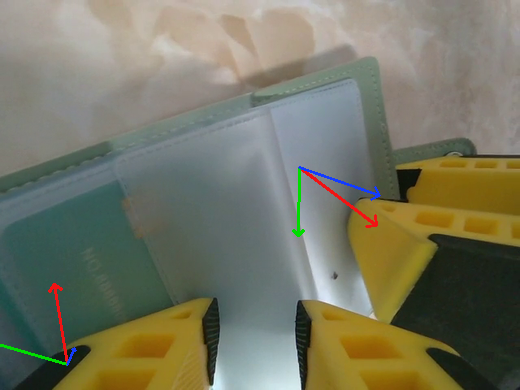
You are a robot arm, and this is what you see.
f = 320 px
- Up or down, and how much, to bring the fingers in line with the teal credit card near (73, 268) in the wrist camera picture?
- up by 2.4 cm
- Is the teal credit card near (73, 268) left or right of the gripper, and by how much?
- left by 4.4 cm
